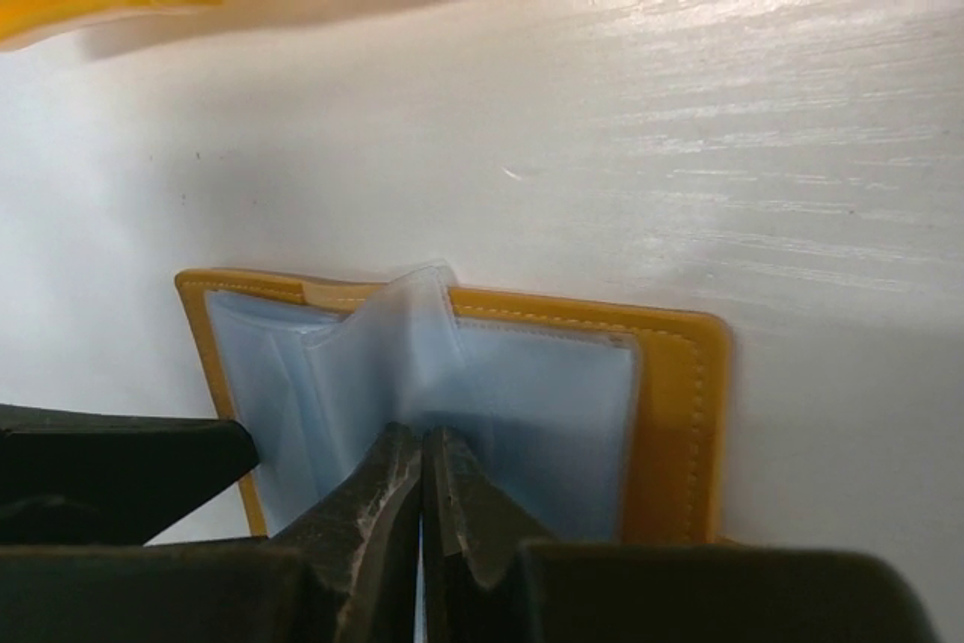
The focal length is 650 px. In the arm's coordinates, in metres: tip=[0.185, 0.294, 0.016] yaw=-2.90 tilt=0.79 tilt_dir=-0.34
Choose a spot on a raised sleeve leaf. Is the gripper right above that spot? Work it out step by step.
Raised sleeve leaf: at (412, 340)
Going straight down, the gripper lands at: (426, 437)
Error right in the picture ≈ -0.007 m
Error up in the picture ≈ 0.022 m
Picture right, in the arm's axes = (cos(yaw), sin(yaw)) = (cos(-2.90), sin(-2.90)) = (-0.971, -0.239)
Picture up, in the arm's axes = (-sin(yaw), cos(yaw)) = (0.239, -0.971)
Move = error right · picture right + error up · picture up = -0.007 · (-0.971, -0.239) + 0.022 · (0.239, -0.971) = (0.012, -0.020) m
New position = tip + move = (0.185, 0.294) + (0.012, -0.020) = (0.197, 0.274) m
Distance to move = √(0.012² + (-0.020)²) = 0.023 m
Lined up (within 0.02 m)? 0.023 ≥ 0.02, so no
